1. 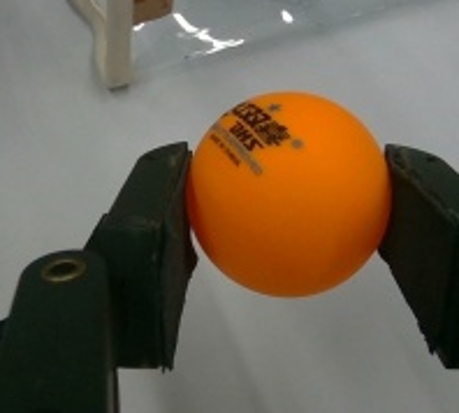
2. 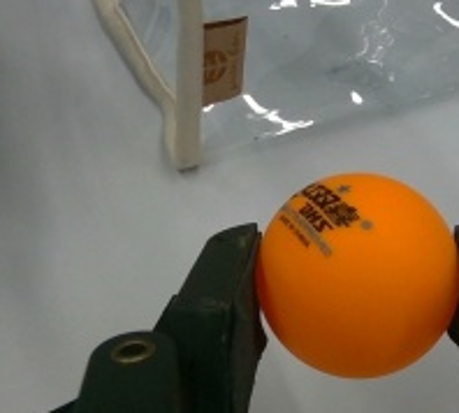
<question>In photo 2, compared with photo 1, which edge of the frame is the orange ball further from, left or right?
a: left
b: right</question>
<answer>a</answer>
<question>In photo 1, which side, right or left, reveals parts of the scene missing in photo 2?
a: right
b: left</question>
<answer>a</answer>
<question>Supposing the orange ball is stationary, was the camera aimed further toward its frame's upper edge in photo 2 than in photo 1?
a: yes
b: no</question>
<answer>a</answer>
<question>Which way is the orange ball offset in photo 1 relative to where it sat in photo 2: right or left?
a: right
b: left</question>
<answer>b</answer>
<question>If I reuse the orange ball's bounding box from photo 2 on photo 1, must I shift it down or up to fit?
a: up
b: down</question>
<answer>a</answer>
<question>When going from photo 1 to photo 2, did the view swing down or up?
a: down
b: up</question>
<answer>b</answer>
